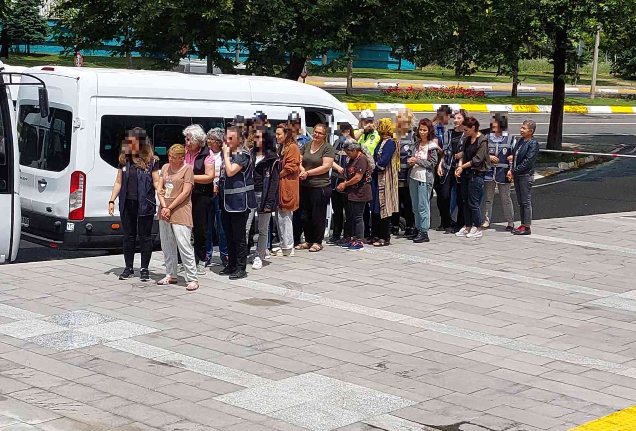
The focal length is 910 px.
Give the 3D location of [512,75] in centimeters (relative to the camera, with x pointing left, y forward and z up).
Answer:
(-513, 2408, 370)

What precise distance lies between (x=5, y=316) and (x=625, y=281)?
688 cm

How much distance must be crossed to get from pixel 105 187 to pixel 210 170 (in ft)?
5.02

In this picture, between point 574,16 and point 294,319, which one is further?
point 574,16

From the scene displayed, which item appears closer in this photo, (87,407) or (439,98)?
(87,407)

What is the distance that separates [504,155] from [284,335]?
6.19 meters

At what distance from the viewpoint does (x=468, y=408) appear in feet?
20.9

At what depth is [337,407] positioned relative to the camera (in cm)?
630

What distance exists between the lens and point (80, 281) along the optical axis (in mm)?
9922

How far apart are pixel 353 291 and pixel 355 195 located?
2.33m

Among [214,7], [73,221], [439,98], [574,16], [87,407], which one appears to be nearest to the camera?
[87,407]

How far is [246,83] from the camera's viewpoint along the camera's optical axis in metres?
12.3

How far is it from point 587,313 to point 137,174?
4904 millimetres

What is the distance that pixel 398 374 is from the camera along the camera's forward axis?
7078 millimetres

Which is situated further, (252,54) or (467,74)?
(467,74)

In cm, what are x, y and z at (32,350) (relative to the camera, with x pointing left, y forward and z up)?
(231, 741, -109)

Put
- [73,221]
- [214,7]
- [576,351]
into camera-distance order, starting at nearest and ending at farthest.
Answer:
[576,351] < [73,221] < [214,7]

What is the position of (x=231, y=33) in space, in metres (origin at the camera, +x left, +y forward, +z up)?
(1.61, 16.91, 3.37)

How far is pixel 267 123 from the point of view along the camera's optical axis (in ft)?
35.8

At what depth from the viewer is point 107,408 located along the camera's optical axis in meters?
6.16

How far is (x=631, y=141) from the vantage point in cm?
2989

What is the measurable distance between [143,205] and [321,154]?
2.71 m

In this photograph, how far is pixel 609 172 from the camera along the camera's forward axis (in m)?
22.2
